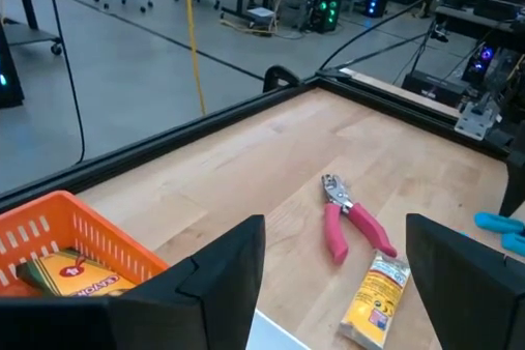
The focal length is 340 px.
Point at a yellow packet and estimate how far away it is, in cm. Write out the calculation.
Position in the image: (365, 325)
Edge pixels: (356, 293), (395, 309)
Apparent size = √((395 − 356)² + (309 − 293)²) = 42 px
Real size ≈ 3.4 cm
Distance = focal length × real size ÷ apparent size = 340 × 3.4 ÷ 42 = 27.5 cm
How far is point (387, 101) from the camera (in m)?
0.645
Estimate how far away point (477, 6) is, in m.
1.073
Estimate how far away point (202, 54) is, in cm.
328.6
